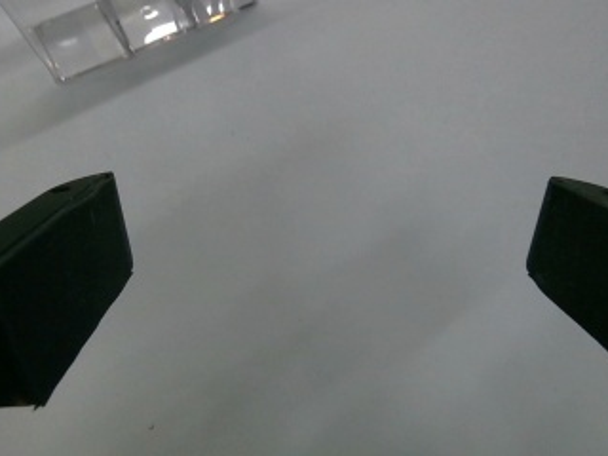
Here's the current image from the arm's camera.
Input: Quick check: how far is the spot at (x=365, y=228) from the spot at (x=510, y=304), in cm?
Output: 6.4cm
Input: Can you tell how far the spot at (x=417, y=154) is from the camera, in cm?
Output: 19.6cm
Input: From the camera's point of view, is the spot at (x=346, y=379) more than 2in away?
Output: Yes
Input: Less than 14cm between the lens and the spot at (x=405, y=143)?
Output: No
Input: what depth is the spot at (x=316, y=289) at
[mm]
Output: 165mm
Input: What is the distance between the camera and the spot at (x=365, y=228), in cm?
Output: 17.8cm
